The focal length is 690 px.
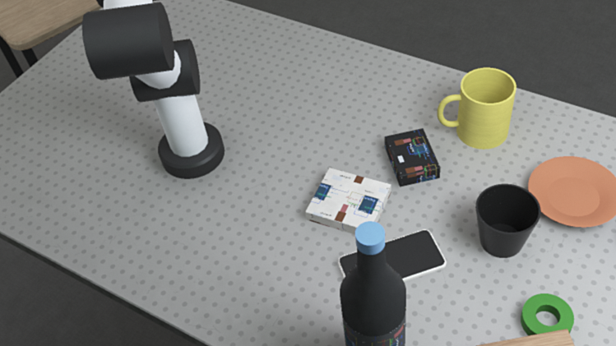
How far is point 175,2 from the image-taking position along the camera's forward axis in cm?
150.1

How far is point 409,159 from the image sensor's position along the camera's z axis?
3.649ft

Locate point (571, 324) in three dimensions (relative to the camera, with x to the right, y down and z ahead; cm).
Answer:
(35.1, 20.2, 90.9)

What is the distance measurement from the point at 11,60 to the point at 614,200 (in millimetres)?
1933

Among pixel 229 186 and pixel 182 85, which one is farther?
pixel 229 186

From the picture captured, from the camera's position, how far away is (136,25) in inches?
32.31

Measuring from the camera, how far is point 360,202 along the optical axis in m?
1.071

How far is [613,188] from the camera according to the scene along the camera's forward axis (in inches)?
41.33

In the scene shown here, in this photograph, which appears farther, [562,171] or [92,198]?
[92,198]

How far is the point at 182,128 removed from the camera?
1.105 metres

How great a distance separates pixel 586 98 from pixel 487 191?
1327 millimetres

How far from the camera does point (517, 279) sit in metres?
0.982

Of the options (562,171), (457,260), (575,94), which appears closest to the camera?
(457,260)

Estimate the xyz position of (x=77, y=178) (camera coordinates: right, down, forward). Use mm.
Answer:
(-396, 10, 1193)

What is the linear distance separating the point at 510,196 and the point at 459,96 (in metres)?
0.195

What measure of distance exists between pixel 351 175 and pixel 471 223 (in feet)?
0.669

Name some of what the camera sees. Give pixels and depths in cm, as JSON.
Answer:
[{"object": "box", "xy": [347, 200], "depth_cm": 107.6}, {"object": "bottle", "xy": [373, 312], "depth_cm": 75.1}]

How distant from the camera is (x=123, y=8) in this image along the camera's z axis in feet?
2.756
